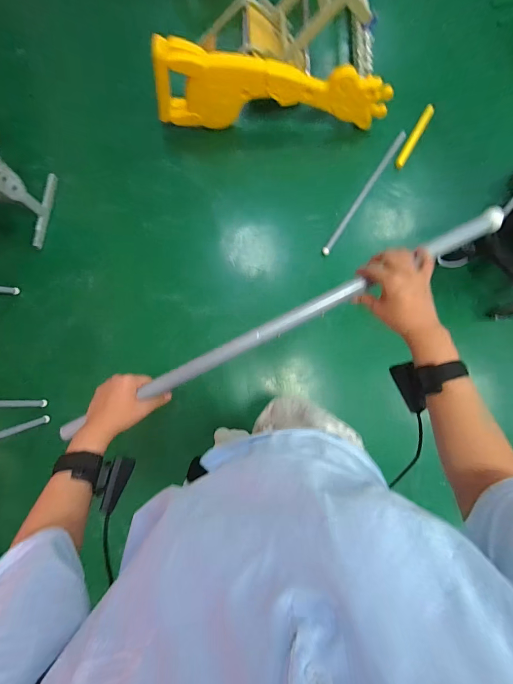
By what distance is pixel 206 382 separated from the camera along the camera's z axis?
1366 mm

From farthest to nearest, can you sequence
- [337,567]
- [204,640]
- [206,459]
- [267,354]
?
1. [267,354]
2. [206,459]
3. [337,567]
4. [204,640]

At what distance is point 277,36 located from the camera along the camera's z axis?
150.3cm

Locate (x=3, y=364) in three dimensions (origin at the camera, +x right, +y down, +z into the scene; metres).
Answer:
(-1.179, 0.102, 1.513)

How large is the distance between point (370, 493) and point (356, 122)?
6.074ft

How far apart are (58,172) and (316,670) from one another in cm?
196.5

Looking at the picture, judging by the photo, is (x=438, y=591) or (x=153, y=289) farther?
(x=153, y=289)

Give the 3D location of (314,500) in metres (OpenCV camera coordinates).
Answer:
(0.045, 0.125, 0.261)

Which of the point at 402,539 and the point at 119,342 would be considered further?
the point at 119,342

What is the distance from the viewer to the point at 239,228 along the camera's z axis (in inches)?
60.42

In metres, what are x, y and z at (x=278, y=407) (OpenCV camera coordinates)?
(0.057, 0.168, 0.847)

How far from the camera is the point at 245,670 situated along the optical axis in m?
0.165

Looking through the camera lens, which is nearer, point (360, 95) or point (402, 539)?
point (402, 539)

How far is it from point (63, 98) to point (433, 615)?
2252mm

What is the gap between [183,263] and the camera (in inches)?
57.72

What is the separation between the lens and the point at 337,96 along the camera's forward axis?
1.444 m

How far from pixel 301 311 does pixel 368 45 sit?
5.681 feet

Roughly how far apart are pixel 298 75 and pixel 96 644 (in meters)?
1.791

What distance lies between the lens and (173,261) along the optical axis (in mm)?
1467

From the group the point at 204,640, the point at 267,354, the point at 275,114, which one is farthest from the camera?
the point at 275,114

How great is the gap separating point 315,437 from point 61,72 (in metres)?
2.256

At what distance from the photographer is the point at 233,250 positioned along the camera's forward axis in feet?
4.928

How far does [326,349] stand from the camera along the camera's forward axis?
56.92 inches
